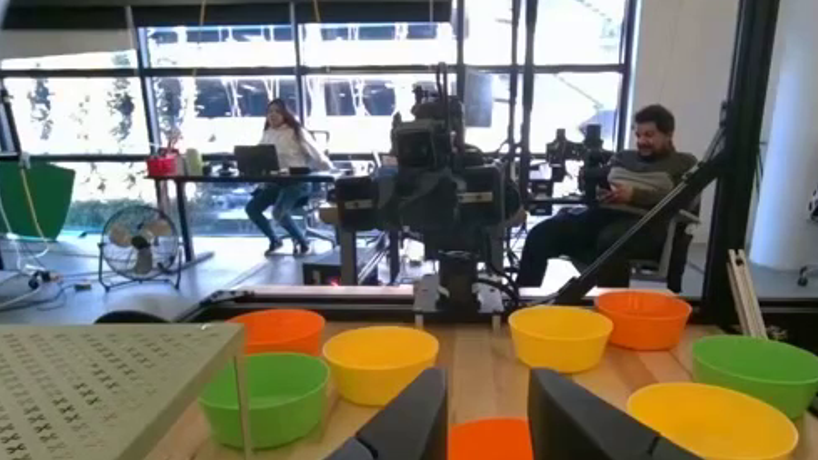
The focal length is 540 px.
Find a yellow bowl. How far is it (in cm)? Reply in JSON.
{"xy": [388, 370], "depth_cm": 52.6}
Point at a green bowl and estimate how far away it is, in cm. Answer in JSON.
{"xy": [790, 365], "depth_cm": 55.5}
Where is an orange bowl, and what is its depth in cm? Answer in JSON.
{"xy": [641, 330], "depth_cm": 67.1}
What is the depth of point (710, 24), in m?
3.509
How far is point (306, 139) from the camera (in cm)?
380.9
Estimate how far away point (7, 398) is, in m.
0.273
